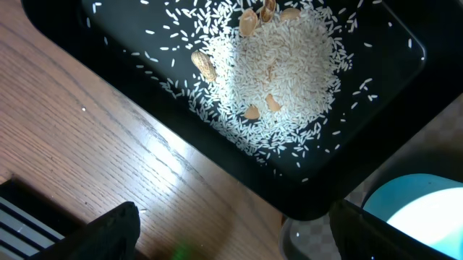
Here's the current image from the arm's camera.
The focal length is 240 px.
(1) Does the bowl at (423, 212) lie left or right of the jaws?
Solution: Right
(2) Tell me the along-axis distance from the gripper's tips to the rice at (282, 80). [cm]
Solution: 12.2 centimetres
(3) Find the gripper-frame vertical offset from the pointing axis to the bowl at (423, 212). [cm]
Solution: Down by 10.6 centimetres
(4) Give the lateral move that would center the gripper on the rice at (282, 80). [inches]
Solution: Right by 1.6 inches
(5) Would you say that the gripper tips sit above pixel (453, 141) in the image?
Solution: No
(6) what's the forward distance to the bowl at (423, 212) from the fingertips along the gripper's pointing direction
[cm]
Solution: 10.4 centimetres
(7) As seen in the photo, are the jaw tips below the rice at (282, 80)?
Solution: Yes
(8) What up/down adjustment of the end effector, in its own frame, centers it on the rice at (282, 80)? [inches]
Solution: Up by 0.9 inches
